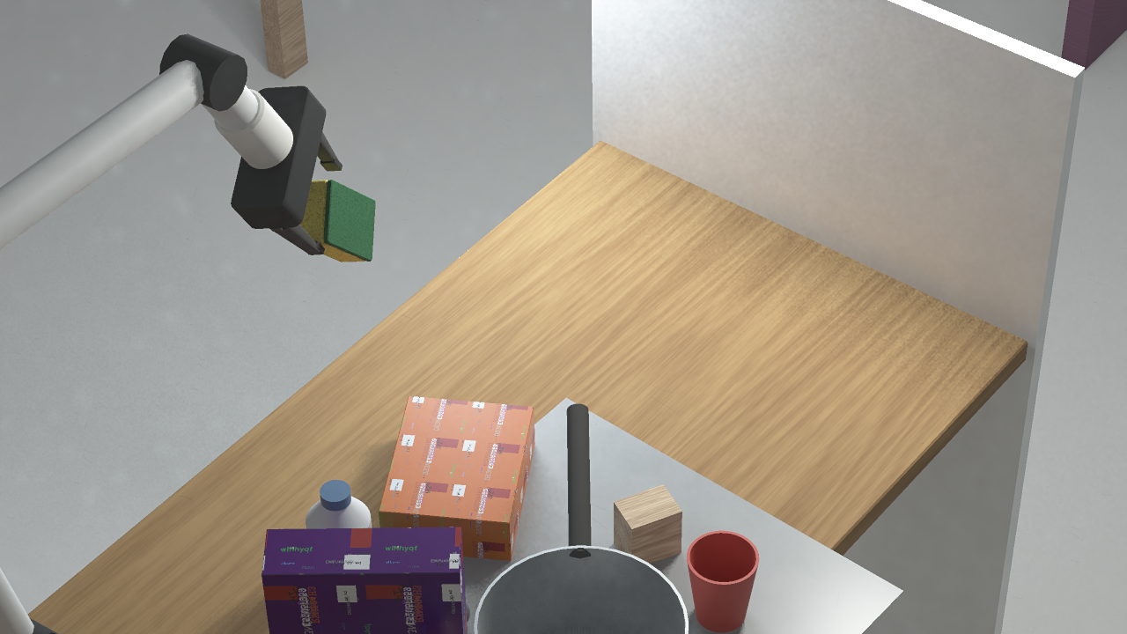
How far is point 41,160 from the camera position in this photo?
2.257 m

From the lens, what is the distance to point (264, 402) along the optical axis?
4077mm

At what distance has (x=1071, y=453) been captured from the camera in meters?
3.971

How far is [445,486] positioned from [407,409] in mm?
121

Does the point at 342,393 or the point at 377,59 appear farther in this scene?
the point at 377,59

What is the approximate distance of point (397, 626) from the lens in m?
2.424

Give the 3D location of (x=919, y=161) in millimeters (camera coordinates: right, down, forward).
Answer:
(385, -168, 2851)

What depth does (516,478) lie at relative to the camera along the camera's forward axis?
8.786ft

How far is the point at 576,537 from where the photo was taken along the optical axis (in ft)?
8.322

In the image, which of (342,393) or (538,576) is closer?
(538,576)

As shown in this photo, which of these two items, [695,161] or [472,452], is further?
[695,161]

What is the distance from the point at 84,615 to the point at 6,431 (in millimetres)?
1467

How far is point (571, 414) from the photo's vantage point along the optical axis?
262.4cm

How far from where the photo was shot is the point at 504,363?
9.471 ft

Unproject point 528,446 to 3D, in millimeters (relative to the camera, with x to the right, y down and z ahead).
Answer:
(-36, 134, 2738)

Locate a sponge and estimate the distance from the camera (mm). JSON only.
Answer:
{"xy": [340, 221], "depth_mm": 2628}

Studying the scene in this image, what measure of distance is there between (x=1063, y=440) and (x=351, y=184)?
1.278 m

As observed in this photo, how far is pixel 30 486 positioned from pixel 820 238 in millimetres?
1476

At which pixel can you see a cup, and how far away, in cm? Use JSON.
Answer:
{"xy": [722, 578], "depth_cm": 261.7}
